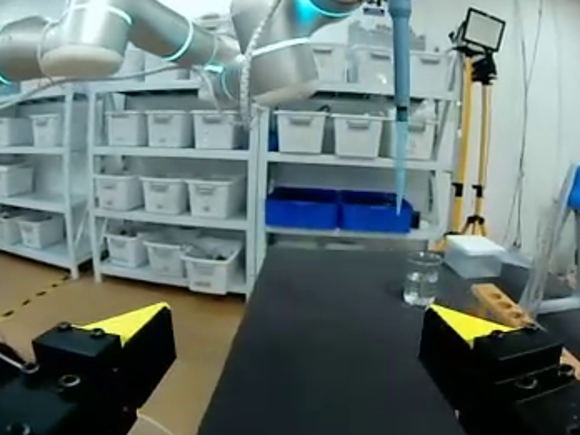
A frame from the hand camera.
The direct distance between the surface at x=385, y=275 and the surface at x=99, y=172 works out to 255 cm.
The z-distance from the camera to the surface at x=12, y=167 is 231 cm.
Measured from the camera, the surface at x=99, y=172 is 253 cm away.
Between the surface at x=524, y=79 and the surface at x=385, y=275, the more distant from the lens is the surface at x=524, y=79.
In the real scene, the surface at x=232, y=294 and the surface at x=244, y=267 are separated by 21 cm, point to point.
